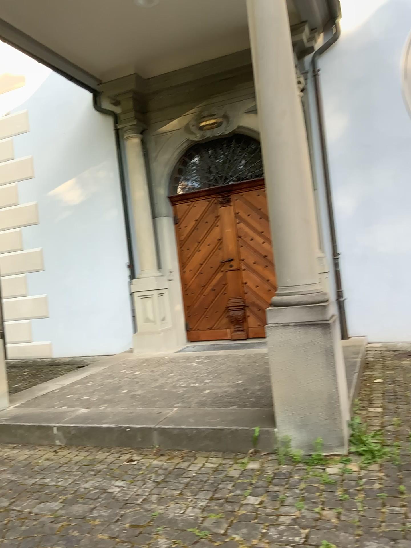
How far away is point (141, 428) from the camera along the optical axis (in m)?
3.34

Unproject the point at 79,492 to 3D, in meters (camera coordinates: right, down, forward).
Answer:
(-0.74, 1.33, 2.69)

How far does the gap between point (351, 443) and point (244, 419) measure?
2.36 ft

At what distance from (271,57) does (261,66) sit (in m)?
0.08

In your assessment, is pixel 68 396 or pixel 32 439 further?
pixel 68 396

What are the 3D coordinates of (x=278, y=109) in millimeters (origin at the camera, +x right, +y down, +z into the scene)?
(482, -1039, 2977)

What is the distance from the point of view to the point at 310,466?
8.73 feet

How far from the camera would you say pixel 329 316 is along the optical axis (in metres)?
2.86

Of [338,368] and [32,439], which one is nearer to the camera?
[338,368]

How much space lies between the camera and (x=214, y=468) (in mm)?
2793

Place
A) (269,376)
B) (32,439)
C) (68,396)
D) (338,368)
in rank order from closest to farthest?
(338,368) → (269,376) → (32,439) → (68,396)

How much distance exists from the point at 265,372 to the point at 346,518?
2.30m

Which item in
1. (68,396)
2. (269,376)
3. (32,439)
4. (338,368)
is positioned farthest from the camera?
(68,396)

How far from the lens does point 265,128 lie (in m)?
3.02

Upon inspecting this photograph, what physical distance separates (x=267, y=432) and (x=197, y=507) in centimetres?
81

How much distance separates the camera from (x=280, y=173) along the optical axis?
2.96 metres

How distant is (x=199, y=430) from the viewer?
124 inches

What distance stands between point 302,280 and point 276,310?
254mm

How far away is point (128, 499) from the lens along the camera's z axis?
254 centimetres

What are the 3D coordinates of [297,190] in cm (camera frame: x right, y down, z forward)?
(60, -50, 296)

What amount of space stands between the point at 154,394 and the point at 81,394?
784 mm

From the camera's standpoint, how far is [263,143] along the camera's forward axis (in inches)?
120
